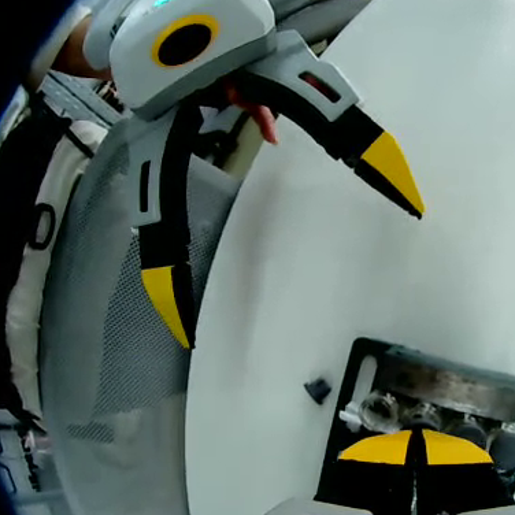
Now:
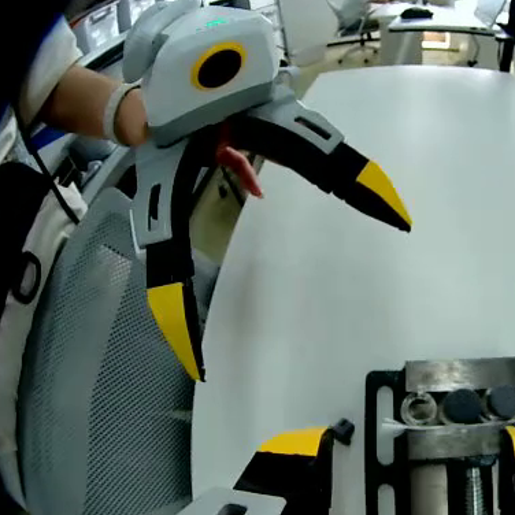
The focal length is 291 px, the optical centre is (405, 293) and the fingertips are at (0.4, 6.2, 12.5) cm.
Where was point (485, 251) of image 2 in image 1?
out of view
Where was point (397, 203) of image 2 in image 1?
[409, 185]
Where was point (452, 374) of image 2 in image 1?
[430, 384]
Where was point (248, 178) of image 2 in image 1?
[264, 123]
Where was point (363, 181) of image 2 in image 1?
[369, 158]
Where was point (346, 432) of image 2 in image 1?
[321, 393]
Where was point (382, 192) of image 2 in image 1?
[390, 172]
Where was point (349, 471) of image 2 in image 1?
[316, 429]
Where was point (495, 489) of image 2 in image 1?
[415, 499]
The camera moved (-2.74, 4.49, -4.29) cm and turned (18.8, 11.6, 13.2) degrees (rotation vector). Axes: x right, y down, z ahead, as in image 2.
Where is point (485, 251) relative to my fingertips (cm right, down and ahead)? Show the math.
Match in image 1: out of view, so can't triangulate
Estimated depth ≈ 26.8 cm
Right of the camera ≈ 7.6 cm
Down from the camera ≈ -4.0 cm
From the fingertips = (right, down, depth) − fingertips = (7.6, -4.0, 26.8) − (0.4, 6.2, 12.5) = (7.2, -10.2, 14.3) cm
Between the fingers? no
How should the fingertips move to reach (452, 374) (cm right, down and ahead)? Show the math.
Match in image 1: (430, 384)
Lens distortion: small
Without the rotation = (430, 384) rotated by (-18.8, -11.6, -13.2) degrees = (406, 501)
Shift in y = 501 − 374 = 127 px
Pixels from centre = 501 − 293 = 208 px
Depth = (focal length × move down − pixels from centre × move ahead) / shift = (291 × 4.49 − 208 × (-4.29)) / 127 = (1306.59 − (-892.32)) / 127 = 2198.91 / 127 = 17.3 cm
Right of the camera ≈ 2.9 cm
Down from the camera ≈ 5.0 cm
From the fingertips = (right, down, depth) − fingertips = (2.9, 5.0, 17.3) − (0.4, 6.2, 12.5) = (2.5, -1.2, 4.8) cm
Between the fingers? no
